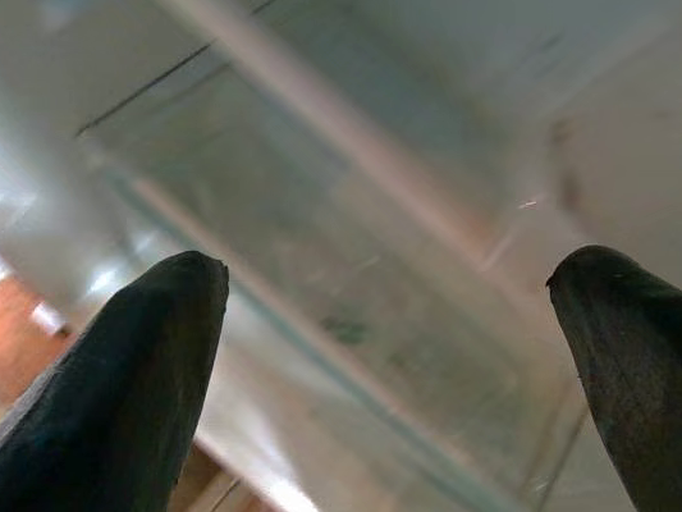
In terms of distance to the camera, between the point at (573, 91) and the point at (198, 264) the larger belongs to the point at (573, 91).
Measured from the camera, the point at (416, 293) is 37 cm away.
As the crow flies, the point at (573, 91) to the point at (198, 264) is 32 cm.
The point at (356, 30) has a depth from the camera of 39 cm.
